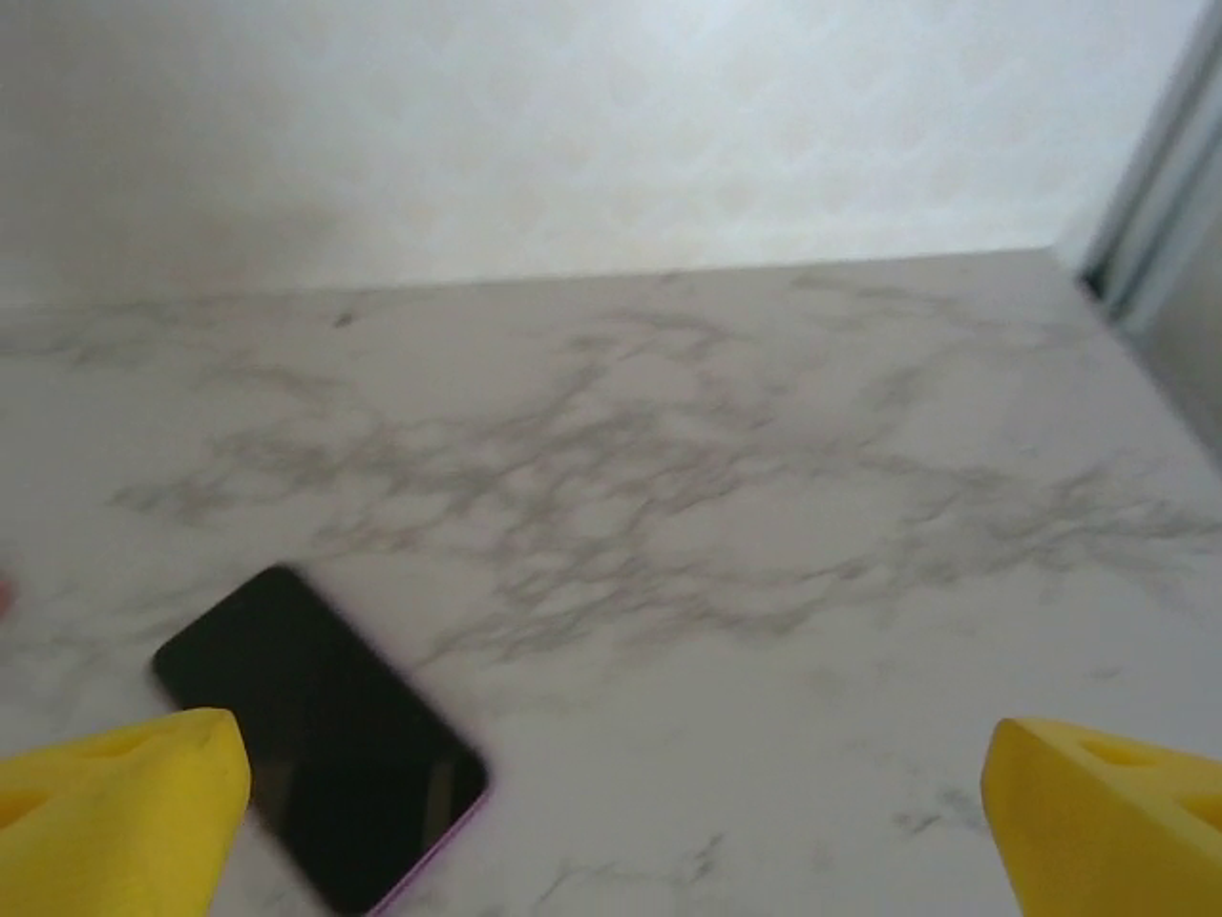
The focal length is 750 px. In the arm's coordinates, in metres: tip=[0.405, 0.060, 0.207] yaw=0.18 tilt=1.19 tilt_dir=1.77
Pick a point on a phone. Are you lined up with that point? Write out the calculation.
Phone: pixel (363, 784)
Where the gripper would land if lowered straight down: below the image
Gap right in the image ≈ -0.101 m
Gap up in the image ≈ 0.065 m
Image right, in the arm's axes = (cos(yaw), sin(yaw)) = (cos(0.18), sin(0.18)) = (0.984, 0.179)
Image up, in the arm's axes = (-sin(yaw), cos(yaw)) = (-0.179, 0.984)
Move = gap right × image right + gap up × image up = -0.101 × (0.984, 0.179) + 0.065 × (-0.179, 0.984) = (-0.111, 0.046) m
Goal = tip + move = (0.405, 0.060) + (-0.111, 0.046) = (0.294, 0.106) m
Distance to move = √((-0.111)² + 0.046²) = 0.120 m
Lined up (within 0.02 m)? 0.120 ≥ 0.02, so no
